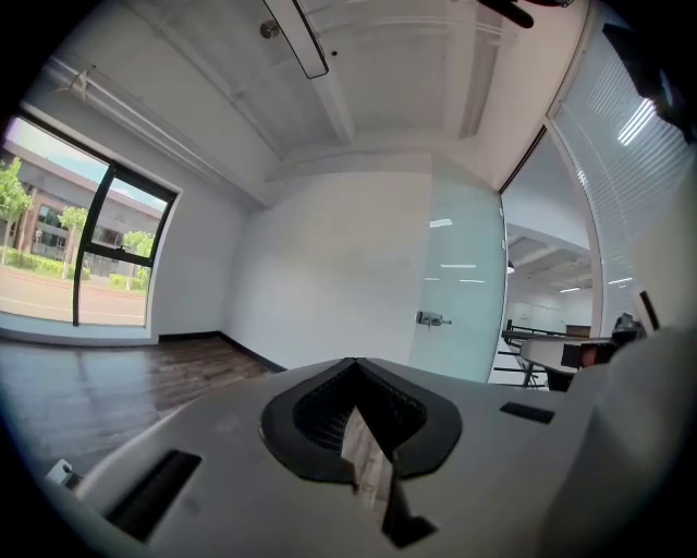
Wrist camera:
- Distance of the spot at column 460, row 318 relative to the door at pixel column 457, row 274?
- Somewhere around 0.34 meters.
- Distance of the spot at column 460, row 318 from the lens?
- About 1.10 meters from the camera.
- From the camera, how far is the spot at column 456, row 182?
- 1.08 meters.
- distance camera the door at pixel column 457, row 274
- 1.13 meters from the camera.
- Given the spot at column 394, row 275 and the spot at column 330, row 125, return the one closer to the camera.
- I'd say the spot at column 394, row 275.
